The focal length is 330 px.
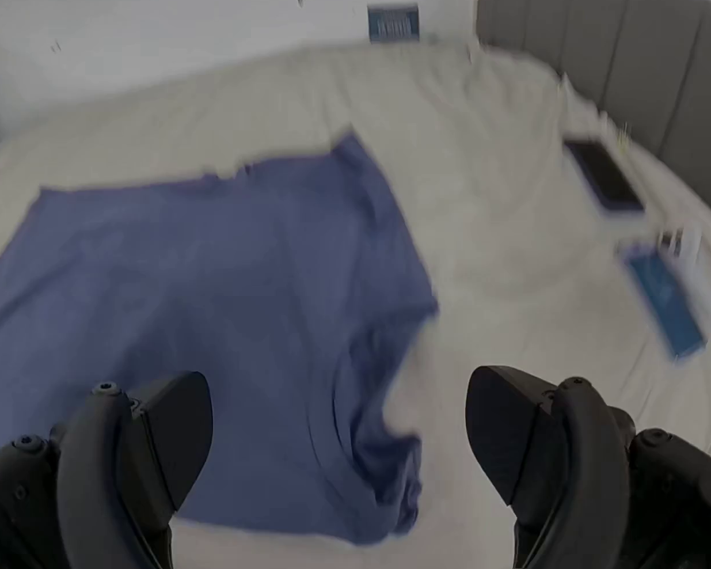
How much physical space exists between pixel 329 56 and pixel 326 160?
0.612 meters

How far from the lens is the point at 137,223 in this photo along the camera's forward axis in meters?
0.360

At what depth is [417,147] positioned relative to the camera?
0.430 m

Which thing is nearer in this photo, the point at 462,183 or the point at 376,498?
the point at 376,498

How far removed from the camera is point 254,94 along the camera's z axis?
0.600 metres

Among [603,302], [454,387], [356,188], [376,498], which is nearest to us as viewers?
[376,498]

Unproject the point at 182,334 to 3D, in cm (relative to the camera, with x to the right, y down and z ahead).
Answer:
(-15.9, 5.2, 27.8)

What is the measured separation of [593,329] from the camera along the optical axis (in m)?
0.259

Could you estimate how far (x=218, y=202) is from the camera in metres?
0.374

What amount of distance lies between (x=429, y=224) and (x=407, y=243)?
1.70 inches

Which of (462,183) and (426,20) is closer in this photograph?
(462,183)

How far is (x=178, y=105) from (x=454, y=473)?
84.1cm

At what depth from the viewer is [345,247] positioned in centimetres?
31.8

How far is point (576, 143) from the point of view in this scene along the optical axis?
40.9cm

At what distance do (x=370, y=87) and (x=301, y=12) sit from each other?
557mm

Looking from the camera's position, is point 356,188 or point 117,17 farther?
point 117,17

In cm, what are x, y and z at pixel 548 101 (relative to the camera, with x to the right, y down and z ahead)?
(38.7, -33.7, 49.6)

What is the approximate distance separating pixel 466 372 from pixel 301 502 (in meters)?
0.159

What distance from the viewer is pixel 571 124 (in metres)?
0.439

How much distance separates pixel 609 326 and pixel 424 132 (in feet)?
1.202

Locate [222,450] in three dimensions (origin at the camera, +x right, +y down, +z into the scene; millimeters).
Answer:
(-98, 131, 220)

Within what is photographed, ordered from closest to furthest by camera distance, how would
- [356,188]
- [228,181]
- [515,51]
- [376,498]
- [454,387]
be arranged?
[376,498], [454,387], [356,188], [228,181], [515,51]

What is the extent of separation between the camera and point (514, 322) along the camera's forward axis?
27.4 centimetres
